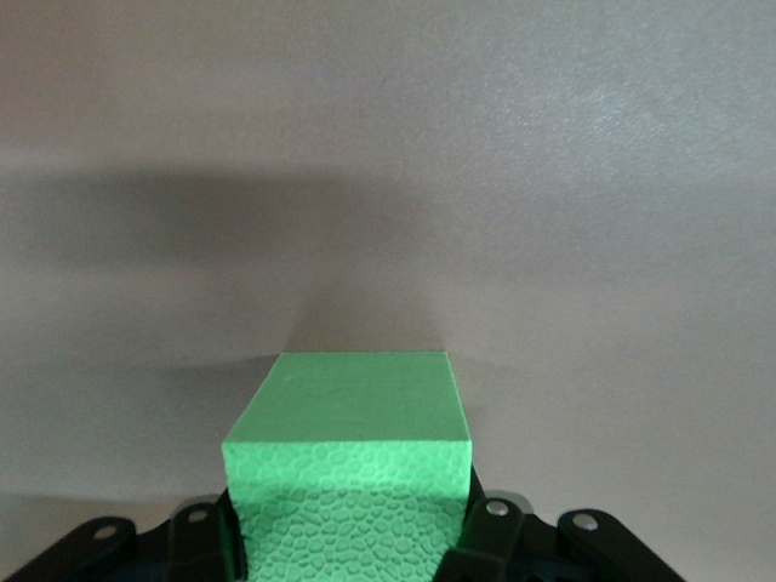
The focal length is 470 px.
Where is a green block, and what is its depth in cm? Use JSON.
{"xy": [348, 449], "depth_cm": 10.6}
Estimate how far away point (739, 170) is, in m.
0.150
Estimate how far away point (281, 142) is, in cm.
14.6
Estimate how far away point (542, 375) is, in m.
0.169
